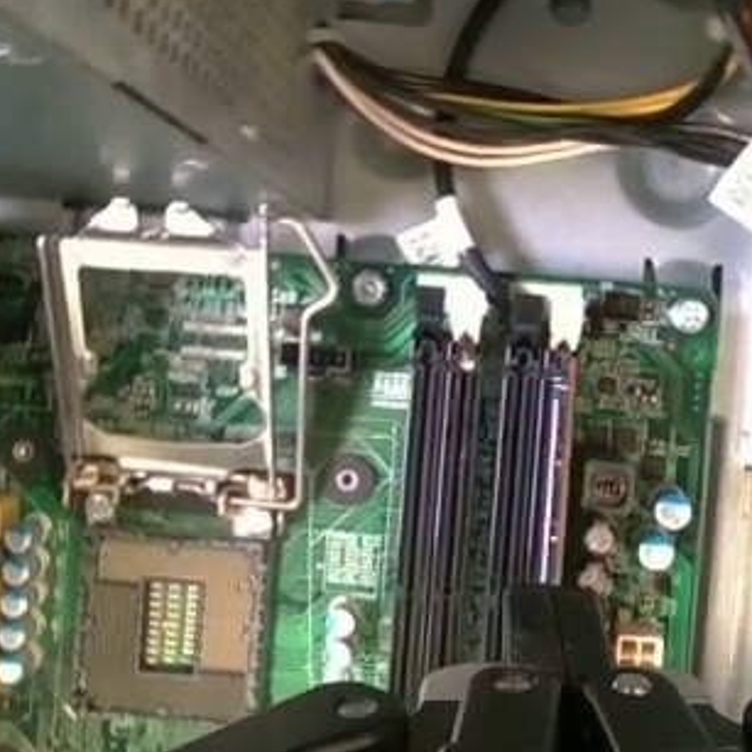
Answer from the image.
What distance separates the processor socket from the camera?
220 millimetres

Planning a pinch grasp: is the processor socket narrower than the 71 millimetres finger gap? Return a boolean.
true

